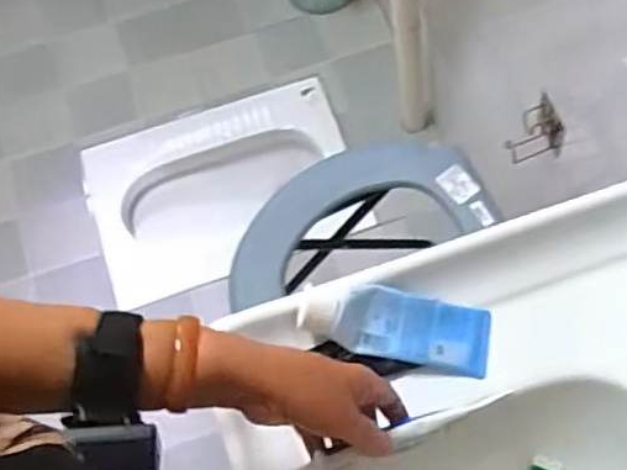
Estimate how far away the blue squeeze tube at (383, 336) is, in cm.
62.2
